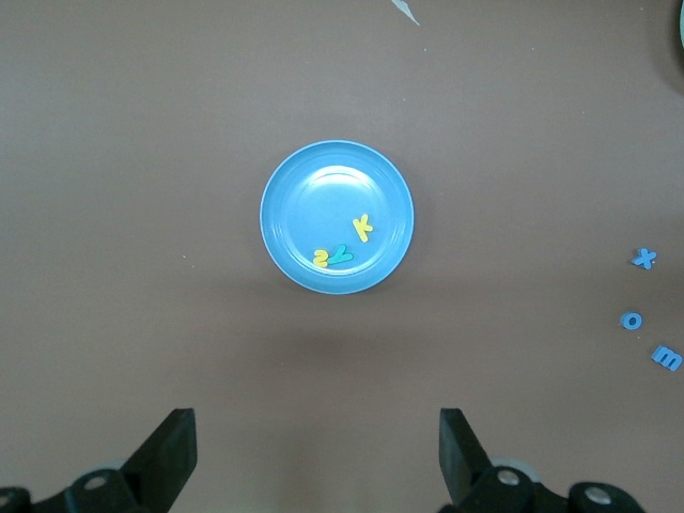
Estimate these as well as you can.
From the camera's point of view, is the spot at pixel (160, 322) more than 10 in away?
yep

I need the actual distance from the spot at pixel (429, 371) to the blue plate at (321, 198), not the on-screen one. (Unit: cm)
28.6 cm

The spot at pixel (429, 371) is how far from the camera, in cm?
58.9 cm

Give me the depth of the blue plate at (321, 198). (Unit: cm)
54.6 cm

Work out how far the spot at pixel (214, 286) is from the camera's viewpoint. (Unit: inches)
22.5 in

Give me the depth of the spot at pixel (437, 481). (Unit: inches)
24.2 in

